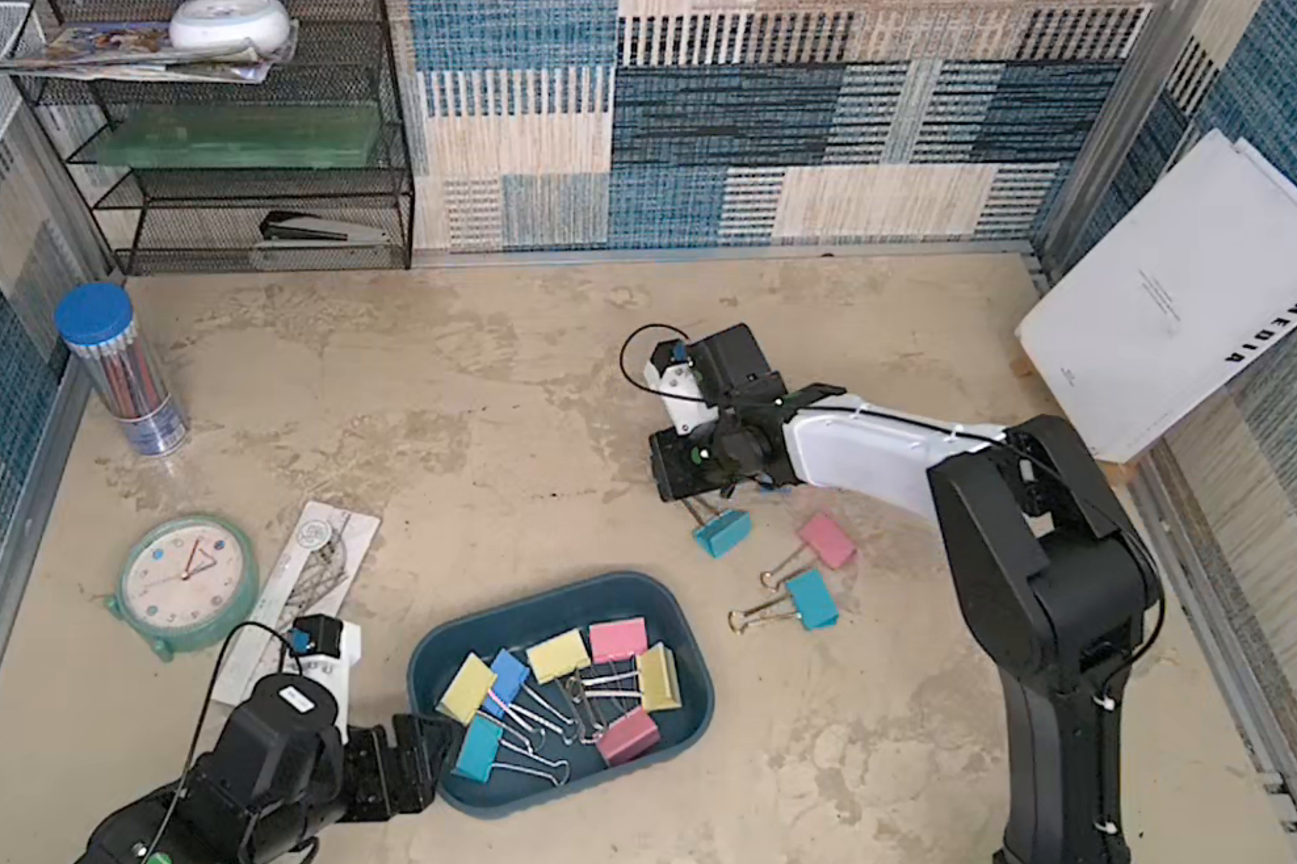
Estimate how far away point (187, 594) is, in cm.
92.6
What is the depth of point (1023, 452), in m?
0.60
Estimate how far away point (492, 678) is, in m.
0.86
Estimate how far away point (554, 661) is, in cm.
89.0
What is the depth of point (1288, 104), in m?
0.88
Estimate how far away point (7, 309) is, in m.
1.06
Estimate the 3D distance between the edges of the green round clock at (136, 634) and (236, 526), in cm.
12.7
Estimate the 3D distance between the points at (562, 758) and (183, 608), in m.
0.37
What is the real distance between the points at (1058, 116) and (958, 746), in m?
0.70
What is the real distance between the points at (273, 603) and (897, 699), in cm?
57.6
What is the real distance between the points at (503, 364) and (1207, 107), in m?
0.76
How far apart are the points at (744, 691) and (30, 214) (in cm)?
91.6
